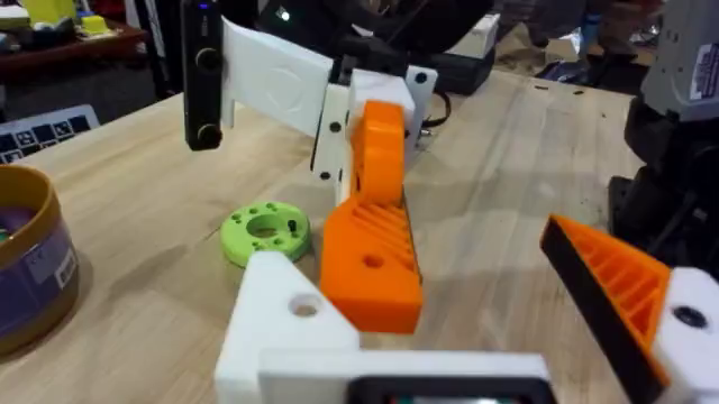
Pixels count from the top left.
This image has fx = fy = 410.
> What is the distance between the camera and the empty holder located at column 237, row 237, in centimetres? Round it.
39 cm
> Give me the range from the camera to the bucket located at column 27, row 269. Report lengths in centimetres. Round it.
28 cm
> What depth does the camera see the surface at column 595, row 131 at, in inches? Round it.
27 in
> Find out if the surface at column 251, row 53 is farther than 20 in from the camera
no
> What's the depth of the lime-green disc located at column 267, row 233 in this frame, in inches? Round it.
17 in
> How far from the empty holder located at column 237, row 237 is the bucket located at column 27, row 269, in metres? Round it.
0.16 m
